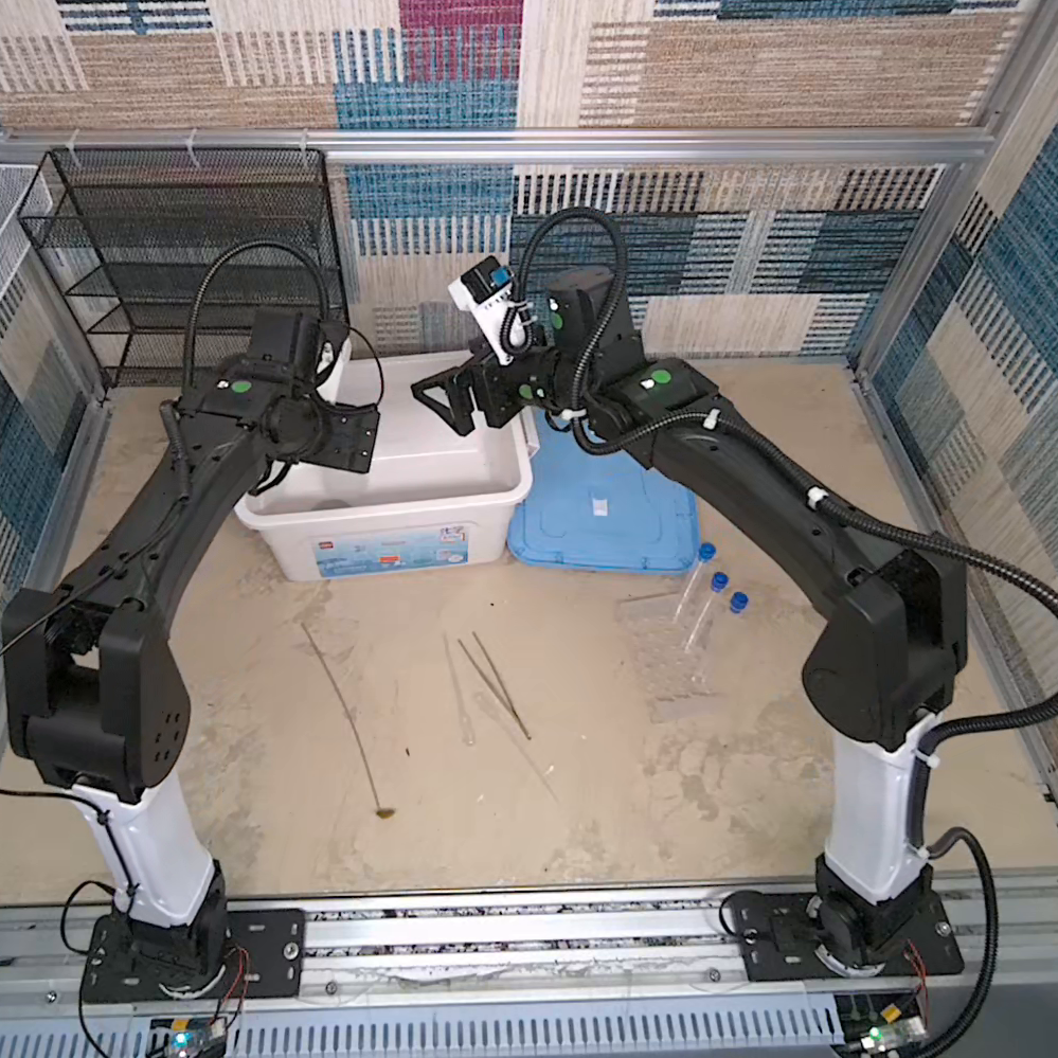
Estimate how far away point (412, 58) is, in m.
0.909
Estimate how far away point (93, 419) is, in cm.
123.1
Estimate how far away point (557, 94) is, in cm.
95.3
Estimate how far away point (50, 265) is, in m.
1.102
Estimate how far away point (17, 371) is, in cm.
105.1
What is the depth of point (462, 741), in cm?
87.3
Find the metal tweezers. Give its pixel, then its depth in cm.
(506, 700), 90.1 cm
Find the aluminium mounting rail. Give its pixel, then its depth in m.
(632, 951), 0.755 m
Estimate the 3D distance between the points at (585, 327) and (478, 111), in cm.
43.6
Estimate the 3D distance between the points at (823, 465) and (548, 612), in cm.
47.2
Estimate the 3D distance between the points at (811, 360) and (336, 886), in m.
1.016
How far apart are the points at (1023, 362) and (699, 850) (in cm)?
67.1
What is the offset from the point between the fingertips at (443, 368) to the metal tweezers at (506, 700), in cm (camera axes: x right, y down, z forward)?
7.0, 36.6, 6.8
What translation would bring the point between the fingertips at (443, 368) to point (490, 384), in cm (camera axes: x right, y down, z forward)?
4.5, 2.5, -9.7
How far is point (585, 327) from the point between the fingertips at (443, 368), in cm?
20.7
